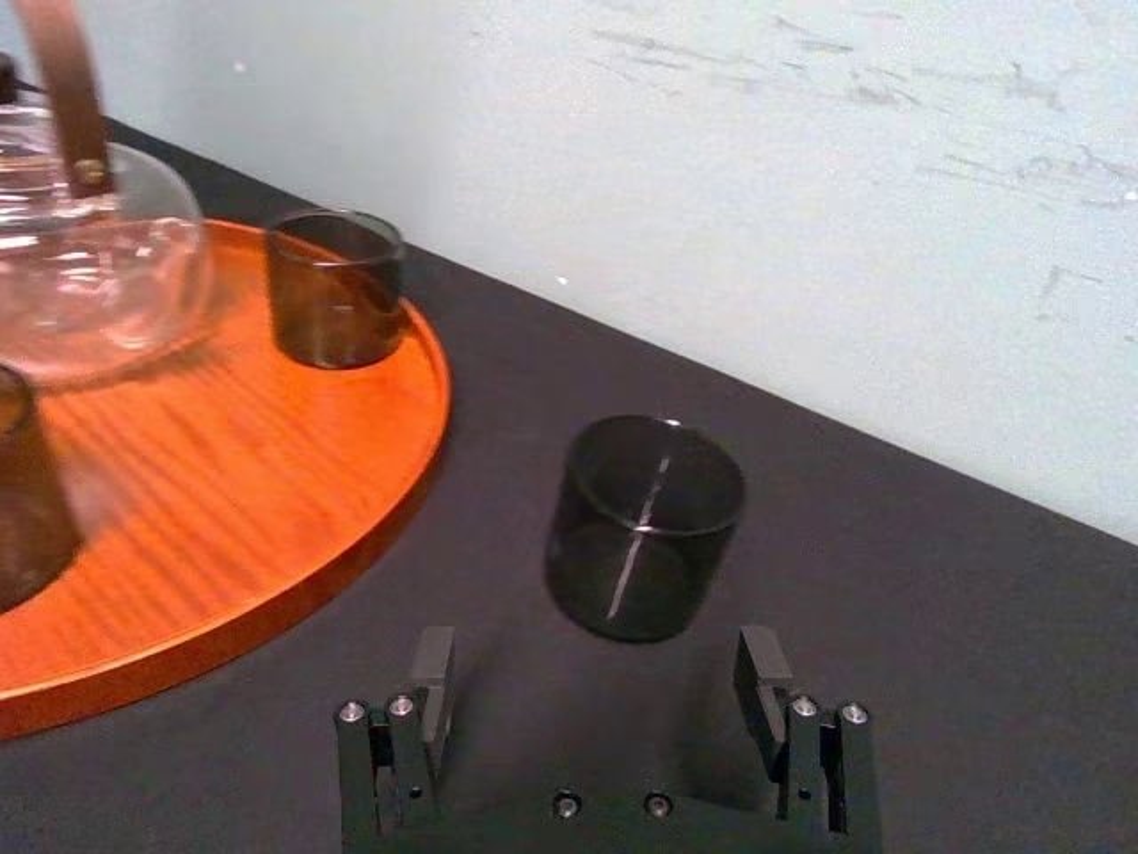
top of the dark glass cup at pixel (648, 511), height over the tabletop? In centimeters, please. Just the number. 5.8
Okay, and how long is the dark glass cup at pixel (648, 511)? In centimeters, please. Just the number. 8.6
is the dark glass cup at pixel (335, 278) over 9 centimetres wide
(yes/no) No
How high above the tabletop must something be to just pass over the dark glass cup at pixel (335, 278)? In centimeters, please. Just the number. 6.4
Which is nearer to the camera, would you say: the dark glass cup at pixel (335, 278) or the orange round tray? orange round tray
